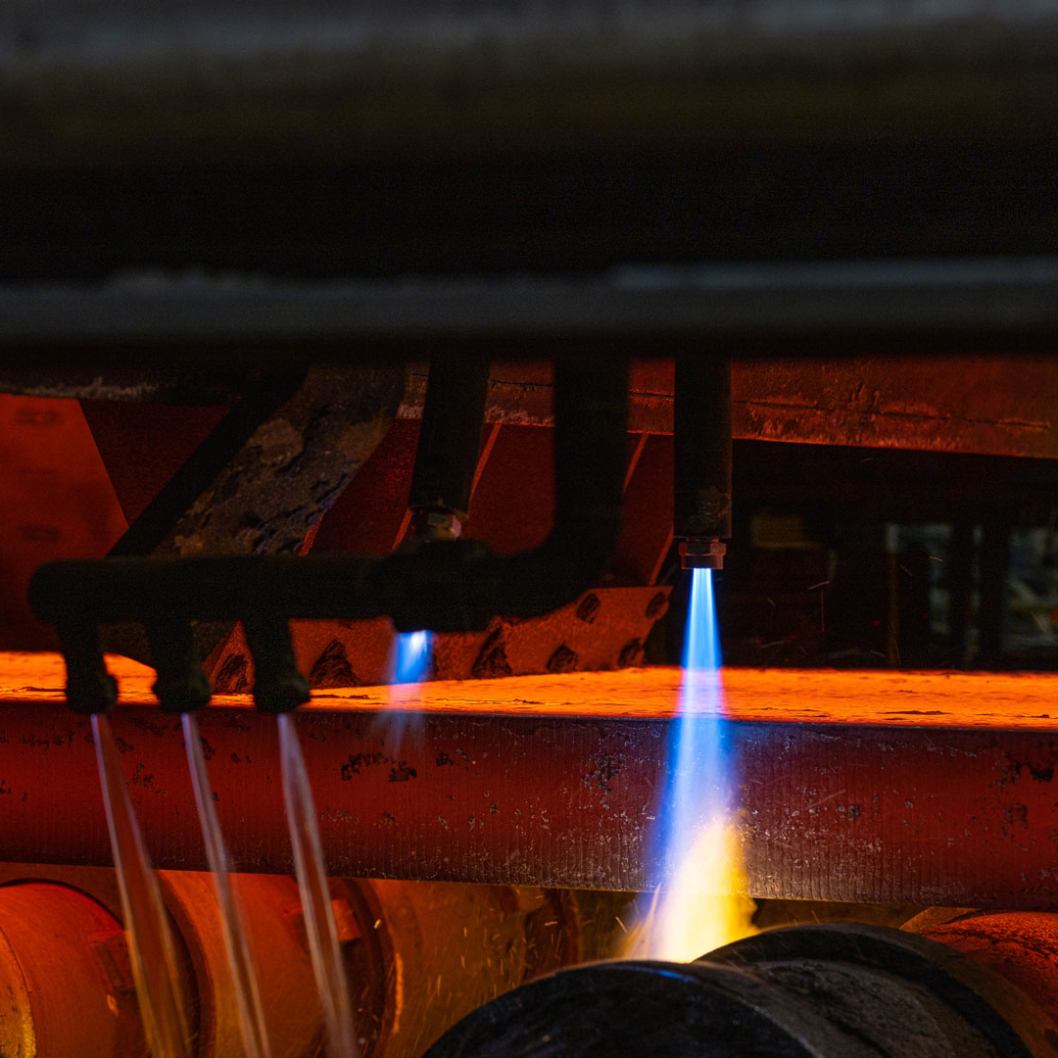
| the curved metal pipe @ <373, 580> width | 0.05 m |
